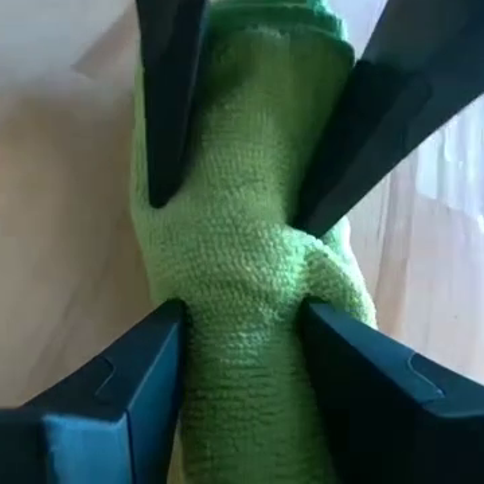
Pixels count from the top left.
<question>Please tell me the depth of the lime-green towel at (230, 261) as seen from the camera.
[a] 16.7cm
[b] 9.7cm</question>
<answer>b</answer>
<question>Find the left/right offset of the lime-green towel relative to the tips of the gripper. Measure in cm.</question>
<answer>left: 0.4cm</answer>
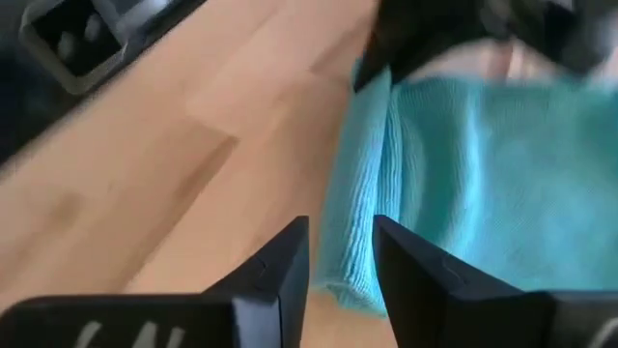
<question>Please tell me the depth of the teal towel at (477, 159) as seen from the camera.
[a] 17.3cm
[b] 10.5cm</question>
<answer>a</answer>
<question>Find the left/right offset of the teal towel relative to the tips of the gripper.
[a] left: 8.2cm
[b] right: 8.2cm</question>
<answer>b</answer>
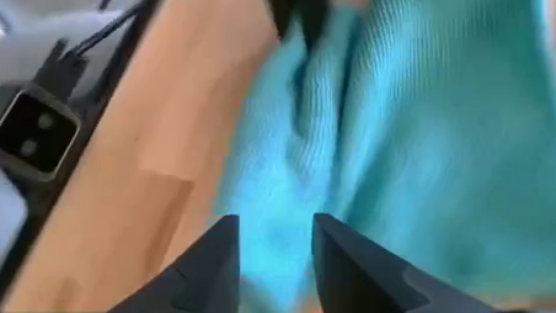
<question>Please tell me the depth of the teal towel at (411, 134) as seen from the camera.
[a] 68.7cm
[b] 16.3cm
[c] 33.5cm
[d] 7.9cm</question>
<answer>b</answer>
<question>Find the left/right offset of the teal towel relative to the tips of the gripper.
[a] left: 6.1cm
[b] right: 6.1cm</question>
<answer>b</answer>
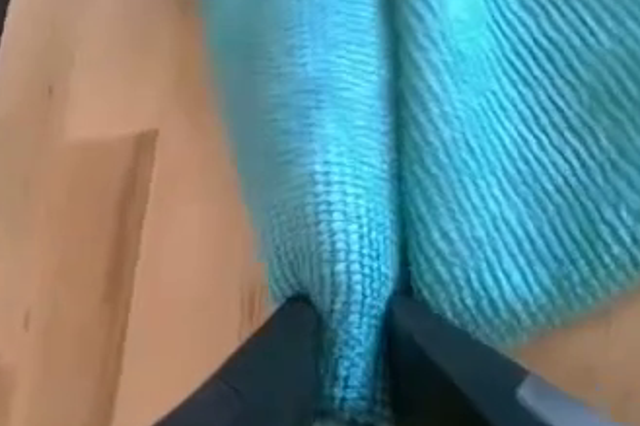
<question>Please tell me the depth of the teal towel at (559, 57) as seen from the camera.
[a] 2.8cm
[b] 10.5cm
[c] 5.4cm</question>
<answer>b</answer>
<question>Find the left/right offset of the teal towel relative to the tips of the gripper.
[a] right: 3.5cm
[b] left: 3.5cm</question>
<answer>a</answer>
